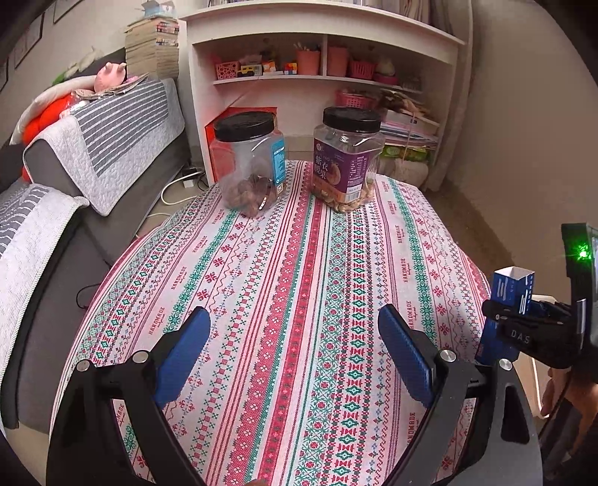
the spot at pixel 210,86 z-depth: 746 mm
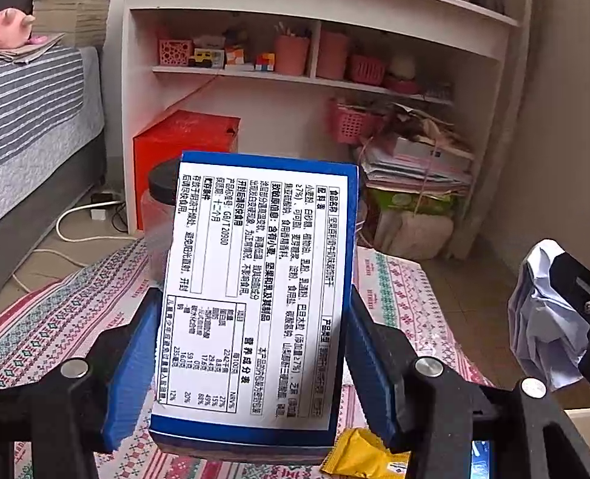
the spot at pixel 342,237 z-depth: 112 mm
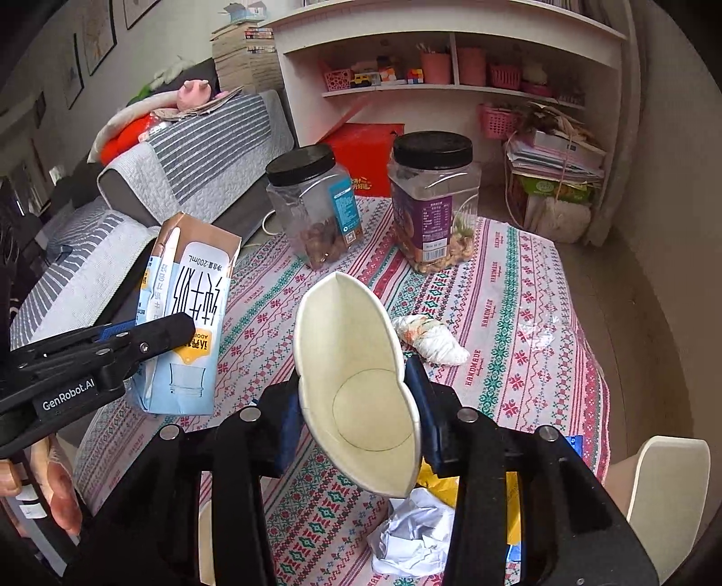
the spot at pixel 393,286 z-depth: 358 mm
